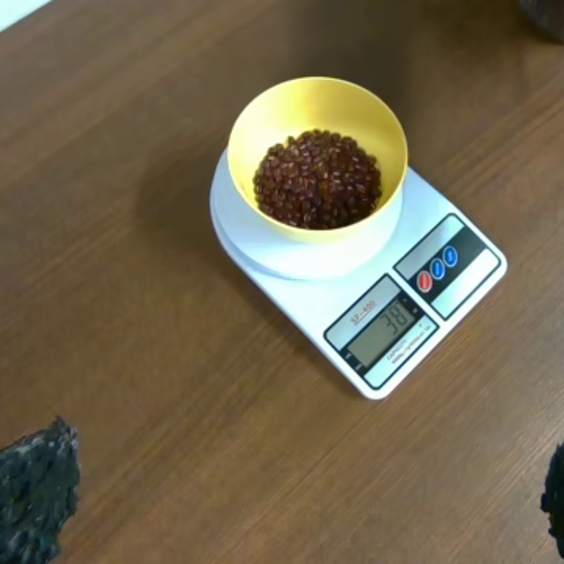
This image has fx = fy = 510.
how should u move the fingers to reach the pale yellow bowl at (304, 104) (side, height, depth)
Answer in cm. Roughly is fine. Answer: Left by 1 cm / up by 3 cm / forward by 32 cm
What's the along-axis gap between the gripper tips and the white scale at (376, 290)? Answer in cm. Roughly is fine. Answer: 26 cm
Which way should I jog the tool to line it up with the white scale, left or right? Answer: Right
